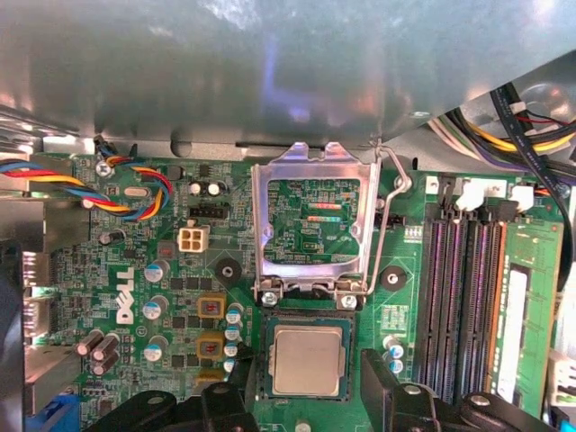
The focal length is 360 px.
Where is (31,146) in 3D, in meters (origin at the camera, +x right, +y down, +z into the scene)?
(-0.117, -0.034, 0.161)

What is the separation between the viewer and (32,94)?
0.09 m

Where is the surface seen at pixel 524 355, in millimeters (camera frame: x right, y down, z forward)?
(93, 54, 139)

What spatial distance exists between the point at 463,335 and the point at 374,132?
0.10m

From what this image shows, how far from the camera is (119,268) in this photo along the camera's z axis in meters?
0.16

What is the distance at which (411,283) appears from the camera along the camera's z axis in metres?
0.17

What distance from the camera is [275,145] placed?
0.539 feet

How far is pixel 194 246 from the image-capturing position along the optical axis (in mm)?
151

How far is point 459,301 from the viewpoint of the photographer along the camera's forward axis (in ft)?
0.53

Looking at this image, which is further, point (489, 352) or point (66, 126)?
point (489, 352)

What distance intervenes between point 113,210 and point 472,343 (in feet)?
0.52

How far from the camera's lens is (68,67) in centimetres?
6.7

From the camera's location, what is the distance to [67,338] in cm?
16.4

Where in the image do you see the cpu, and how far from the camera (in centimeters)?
(309,360), 15.9 centimeters

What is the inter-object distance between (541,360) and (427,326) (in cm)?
4.3

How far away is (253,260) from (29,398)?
0.10m

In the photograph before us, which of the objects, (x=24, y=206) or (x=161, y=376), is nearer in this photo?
(x=24, y=206)

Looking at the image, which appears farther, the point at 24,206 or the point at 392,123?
the point at 24,206
